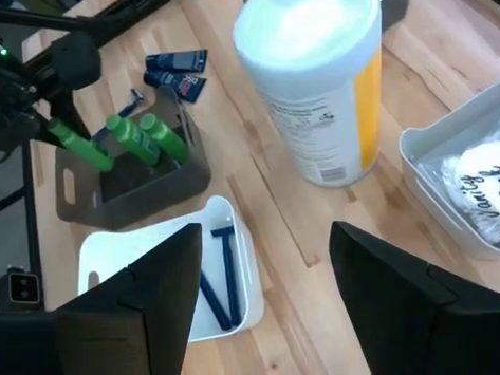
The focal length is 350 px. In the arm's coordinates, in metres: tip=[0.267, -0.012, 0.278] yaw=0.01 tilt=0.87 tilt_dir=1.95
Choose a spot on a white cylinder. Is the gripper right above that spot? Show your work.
White cylinder: at (307, 36)
Going straight down, the gripper lands at: (361, 311)
Offset right in the picture ≈ 0.008 m (as if seen from straight overhead; perspective puts the point's pixel left of the landing spot)
Offset up in the picture ≈ 0.162 m
Picture right, in the arm's axes = (cos(yaw), sin(yaw)) = (cos(0.01), sin(0.01)) = (1.000, 0.010)
Picture up, in the arm's axes = (-sin(yaw), cos(yaw)) = (-0.010, 1.000)
Move = offset right × picture right + offset up × picture up = 0.008 × (1.000, 0.010) + 0.162 × (-0.010, 1.000) = (0.006, 0.162) m
Goal = tip + move = (0.267, -0.012) + (0.006, 0.162) = (0.273, 0.150) m
Length of the move = √(0.006² + 0.162²) = 0.162 m
Lined up (within 0.02 m)? 0.162 ≥ 0.02, so no
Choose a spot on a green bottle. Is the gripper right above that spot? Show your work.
Green bottle: at (132, 137)
Going straight down, the gripper lands at: (361, 311)
Offset right in the picture ≈ -0.250 m
Offset up in the picture ≈ 0.217 m
Picture right, in the arm's axes = (cos(yaw), sin(yaw)) = (cos(0.01), sin(0.01)) = (1.000, 0.010)
Picture up, in the arm's axes = (-sin(yaw), cos(yaw)) = (-0.010, 1.000)
Move = offset right × picture right + offset up × picture up = -0.250 × (1.000, 0.010) + 0.217 × (-0.010, 1.000) = (-0.252, 0.214) m
Goal = tip + move = (0.267, -0.012) + (-0.252, 0.214) = (0.015, 0.202) m
Length of the move = √((-0.252)² + 0.214²) = 0.331 m
Lined up (within 0.02 m)? 0.331 ≥ 0.02, so no
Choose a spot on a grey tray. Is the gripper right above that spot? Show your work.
Grey tray: at (126, 206)
Going straight down, the gripper lands at: (361, 311)
Offset right in the picture ≈ -0.255 m
Offset up in the picture ≈ 0.125 m
Picture right, in the arm's axes = (cos(yaw), sin(yaw)) = (cos(0.01), sin(0.01)) = (1.000, 0.010)
Picture up, in the arm's axes = (-sin(yaw), cos(yaw)) = (-0.010, 1.000)
Move = offset right × picture right + offset up × picture up = -0.255 × (1.000, 0.010) + 0.125 × (-0.010, 1.000) = (-0.256, 0.122) m
Goal = tip + move = (0.267, -0.012) + (-0.256, 0.122) = (0.011, 0.110) m
Length of the move = √((-0.256)² + 0.122²) = 0.284 m
Lined up (within 0.02 m)? 0.284 ≥ 0.02, so no
